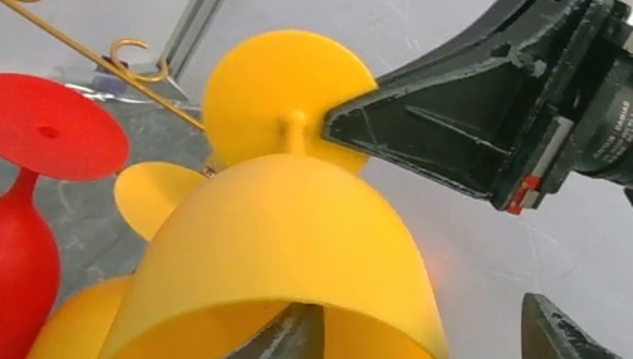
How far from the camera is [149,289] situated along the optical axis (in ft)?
0.499

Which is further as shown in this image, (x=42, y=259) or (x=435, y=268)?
(x=435, y=268)

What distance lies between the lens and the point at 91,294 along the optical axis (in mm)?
389

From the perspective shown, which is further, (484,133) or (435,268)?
(435,268)

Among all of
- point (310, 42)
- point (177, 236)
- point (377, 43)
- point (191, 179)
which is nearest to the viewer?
point (177, 236)

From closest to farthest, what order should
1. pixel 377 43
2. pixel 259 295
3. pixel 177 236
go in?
1. pixel 259 295
2. pixel 177 236
3. pixel 377 43

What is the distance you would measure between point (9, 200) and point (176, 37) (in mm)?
682

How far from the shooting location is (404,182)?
0.876 m

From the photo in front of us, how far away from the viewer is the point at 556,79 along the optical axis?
25.8 cm

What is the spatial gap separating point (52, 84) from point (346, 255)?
0.271 m

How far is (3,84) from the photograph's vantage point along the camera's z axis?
0.352 metres

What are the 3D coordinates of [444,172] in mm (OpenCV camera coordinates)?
(58, -3, 285)

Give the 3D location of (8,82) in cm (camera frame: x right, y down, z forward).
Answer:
(-15.0, -4.7, 35.5)

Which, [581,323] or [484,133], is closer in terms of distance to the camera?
[484,133]

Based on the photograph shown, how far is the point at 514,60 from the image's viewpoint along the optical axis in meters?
0.257

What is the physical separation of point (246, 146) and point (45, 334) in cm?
19.4

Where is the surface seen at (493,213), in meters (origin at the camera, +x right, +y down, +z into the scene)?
(0.230, 0.044, 0.809)

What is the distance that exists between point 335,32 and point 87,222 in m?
0.388

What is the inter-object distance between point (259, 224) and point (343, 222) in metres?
0.021

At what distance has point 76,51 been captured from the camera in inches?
33.35

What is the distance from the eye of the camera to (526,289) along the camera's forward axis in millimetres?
809

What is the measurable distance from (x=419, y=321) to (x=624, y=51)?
16.8cm

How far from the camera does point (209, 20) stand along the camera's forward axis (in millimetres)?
990
